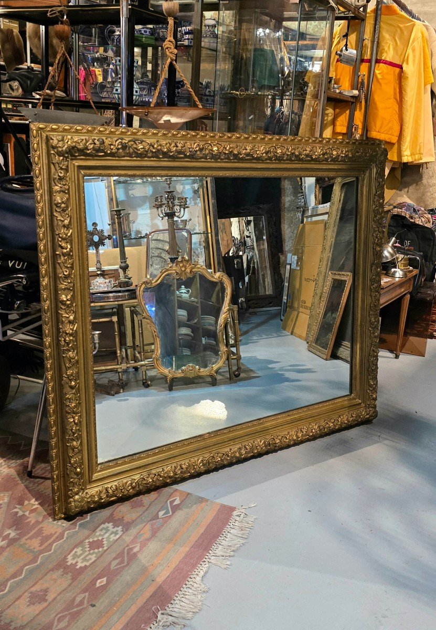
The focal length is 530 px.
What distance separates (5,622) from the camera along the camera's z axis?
1.45m

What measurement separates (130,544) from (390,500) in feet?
3.31

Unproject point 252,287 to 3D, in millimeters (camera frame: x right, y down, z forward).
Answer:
(146, -118, 2264)

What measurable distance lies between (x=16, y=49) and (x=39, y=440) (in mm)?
2716

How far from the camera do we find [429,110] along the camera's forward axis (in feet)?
14.5

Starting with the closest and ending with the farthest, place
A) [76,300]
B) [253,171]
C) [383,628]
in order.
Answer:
[383,628], [76,300], [253,171]

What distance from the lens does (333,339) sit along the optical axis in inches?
99.0

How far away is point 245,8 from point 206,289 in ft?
7.37

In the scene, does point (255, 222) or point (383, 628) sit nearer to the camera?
point (383, 628)

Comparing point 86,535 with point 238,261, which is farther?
point 238,261

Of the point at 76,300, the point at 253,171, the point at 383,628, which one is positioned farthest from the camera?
the point at 253,171

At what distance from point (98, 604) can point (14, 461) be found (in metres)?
0.93

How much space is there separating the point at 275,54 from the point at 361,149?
1.40m

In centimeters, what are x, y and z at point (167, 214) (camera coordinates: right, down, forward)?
(-19, -38, 200)

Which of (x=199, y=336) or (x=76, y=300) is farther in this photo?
(x=199, y=336)

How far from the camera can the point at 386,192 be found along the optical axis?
488cm

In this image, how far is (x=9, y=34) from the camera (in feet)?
11.5

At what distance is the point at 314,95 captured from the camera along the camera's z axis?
11.7 ft

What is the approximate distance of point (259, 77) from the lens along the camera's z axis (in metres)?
3.43

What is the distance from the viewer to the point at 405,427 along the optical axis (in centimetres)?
266

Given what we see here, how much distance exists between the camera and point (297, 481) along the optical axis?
85.2 inches

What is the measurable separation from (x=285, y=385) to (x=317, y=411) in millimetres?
227

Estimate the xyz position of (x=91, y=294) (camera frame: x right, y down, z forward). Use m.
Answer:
(-0.44, -0.07, 1.85)
